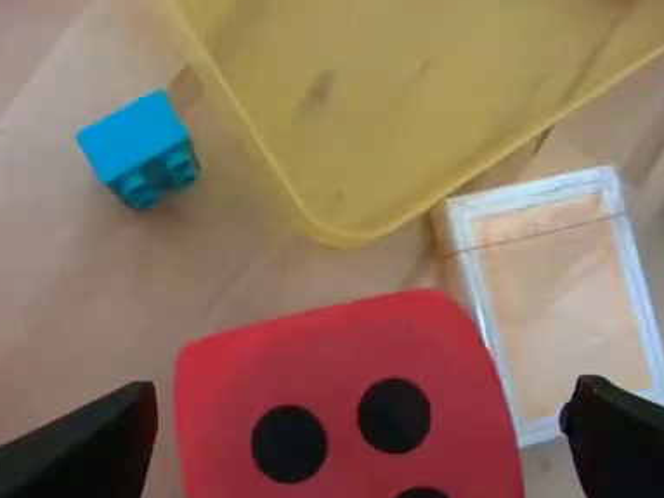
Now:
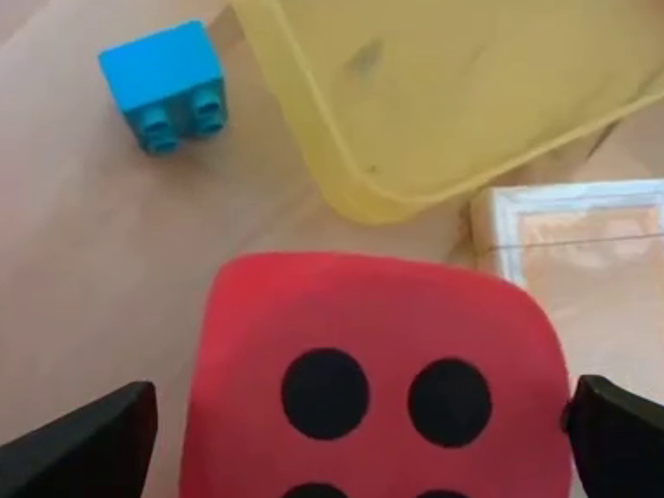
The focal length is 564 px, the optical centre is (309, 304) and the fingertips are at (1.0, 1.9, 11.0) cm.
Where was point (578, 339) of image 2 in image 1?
[542, 322]
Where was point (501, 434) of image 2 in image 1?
[448, 429]
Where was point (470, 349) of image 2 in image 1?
[404, 367]
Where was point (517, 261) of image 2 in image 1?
[477, 261]
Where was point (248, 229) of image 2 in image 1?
[232, 266]
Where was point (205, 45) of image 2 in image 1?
[168, 112]
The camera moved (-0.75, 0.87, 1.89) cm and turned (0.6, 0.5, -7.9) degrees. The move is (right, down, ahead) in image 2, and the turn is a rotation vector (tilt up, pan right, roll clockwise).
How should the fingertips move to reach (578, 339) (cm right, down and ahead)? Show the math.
Match in image 1: (542, 322)
Lens distortion: small
Corrected for the turn = (542, 322) rotated by (-0.6, -0.5, 7.9) degrees = (531, 359)
Parallax in x = 531 - 578 = -47 px
Pixels from centre = 531 - 309 = 222 px
Depth = (focal length · move right - pixels from centre · move ahead) / parallax = (564 · (-0.75) - 222 · 1.89) / (-47) = (-423 - 419.58) / (-47) = -842.58 / (-47) = 17.9 cm
Right of the camera = (x - centre x) · depth / focal length = (578 - 309) · 17.9 / 564 = 8.5 cm
Down from the camera = (y - centre y) · depth / focal length = (339 - 304) · 17.9 / 564 = 1.1 cm
From the fingertips = (right, down, depth) - fingertips = (8.5, 1.1, 17.9) - (1.0, 1.9, 11.0) = (7.5, -0.8, 6.9) cm
Between the fingers? no
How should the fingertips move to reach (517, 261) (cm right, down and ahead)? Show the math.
Match in image 1: (477, 261)
Lens distortion: small
Corrected for the turn = (477, 261) rotated by (-0.6, -0.5, 7.9) degrees = (475, 290)
Parallax in x = 475 - 517 = -42 px
Pixels from centre = 475 - 309 = 166 px
Depth = (focal length · move right - pixels from centre · move ahead) / parallax = (564 · (-0.75) - 166 · 1.89) / (-42) = (-423 - 313.74) / (-42) = -736.74 / (-42) = 17.5 cm
Right of the camera = (x - centre x) · depth / focal length = (517 - 309) · 17.5 / 564 = 6.5 cm
Down from the camera = (y - centre y) · depth / focal length = (261 - 304) · 17.5 / 564 = -1.3 cm
From the fingertips = (right, down, depth) - fingertips = (6.5, -1.3, 17.5) - (1.0, 1.9, 11.0) = (5.5, -3.2, 6.5) cm
Between the fingers? no
